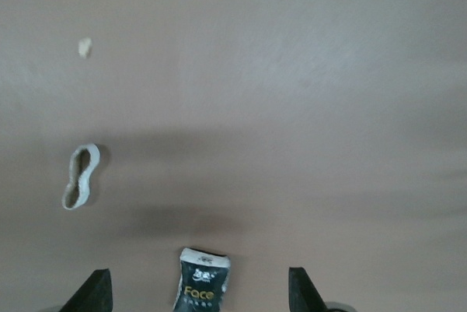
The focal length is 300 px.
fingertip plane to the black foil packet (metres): 0.150
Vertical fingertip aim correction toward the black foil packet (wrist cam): down
